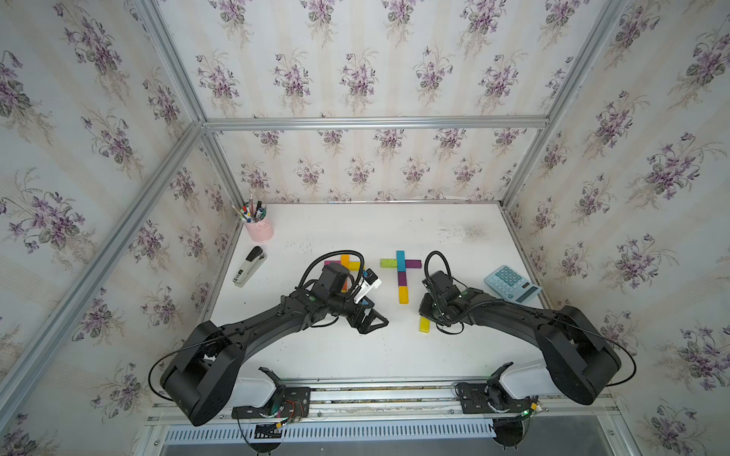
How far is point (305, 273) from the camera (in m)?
0.675
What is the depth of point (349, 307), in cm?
71.9
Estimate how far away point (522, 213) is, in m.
1.192
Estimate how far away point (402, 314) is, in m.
0.915
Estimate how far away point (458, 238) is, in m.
1.124
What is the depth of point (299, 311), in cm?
57.8
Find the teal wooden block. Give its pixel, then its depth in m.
(400, 255), 1.057 m
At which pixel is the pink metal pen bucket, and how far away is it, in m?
(262, 230), 1.047 m
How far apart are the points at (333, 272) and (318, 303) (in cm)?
7.9
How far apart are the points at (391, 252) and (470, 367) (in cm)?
45.7
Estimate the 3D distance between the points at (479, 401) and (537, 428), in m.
0.149
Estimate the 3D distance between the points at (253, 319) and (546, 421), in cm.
78.6
